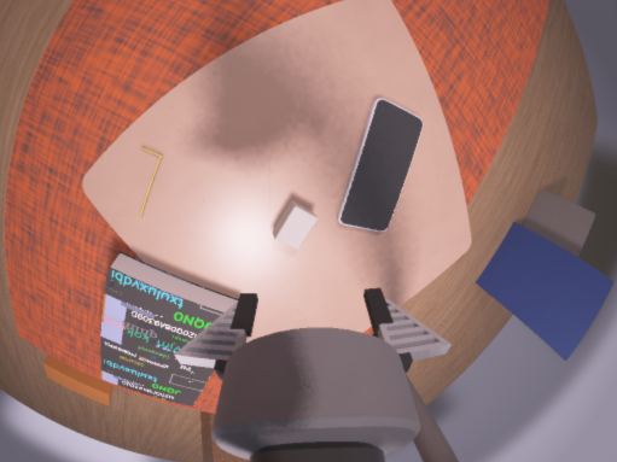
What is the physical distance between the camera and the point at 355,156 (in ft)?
0.87

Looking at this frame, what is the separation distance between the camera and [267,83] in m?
0.21

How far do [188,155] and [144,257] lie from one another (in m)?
0.13

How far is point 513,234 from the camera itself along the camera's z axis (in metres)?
1.85

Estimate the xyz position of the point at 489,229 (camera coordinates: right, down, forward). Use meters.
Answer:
(1.597, -0.012, 1.799)

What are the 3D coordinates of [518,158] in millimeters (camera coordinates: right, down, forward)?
(1864, -645, 1594)

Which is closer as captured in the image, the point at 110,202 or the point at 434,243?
the point at 110,202

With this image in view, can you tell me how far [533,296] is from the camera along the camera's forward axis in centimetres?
147.7

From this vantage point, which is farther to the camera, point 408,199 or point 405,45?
point 408,199

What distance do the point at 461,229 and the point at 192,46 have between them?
17.70 inches

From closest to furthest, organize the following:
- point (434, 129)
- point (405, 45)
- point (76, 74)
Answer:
point (76, 74), point (405, 45), point (434, 129)

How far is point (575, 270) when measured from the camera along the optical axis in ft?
3.90

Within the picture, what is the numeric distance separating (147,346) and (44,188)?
0.24 metres

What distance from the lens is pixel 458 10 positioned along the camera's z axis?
8.29 inches

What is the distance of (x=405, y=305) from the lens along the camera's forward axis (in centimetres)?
181.4

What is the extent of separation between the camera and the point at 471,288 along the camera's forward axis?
2075 millimetres

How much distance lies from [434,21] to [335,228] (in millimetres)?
313
